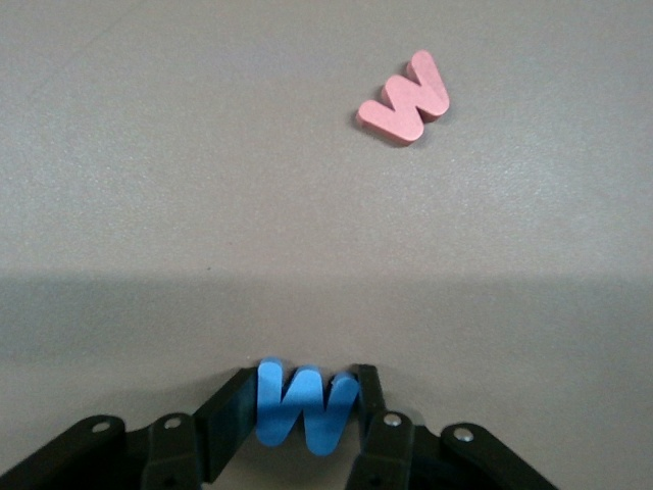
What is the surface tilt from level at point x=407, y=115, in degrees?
0
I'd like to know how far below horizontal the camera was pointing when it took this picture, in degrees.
87
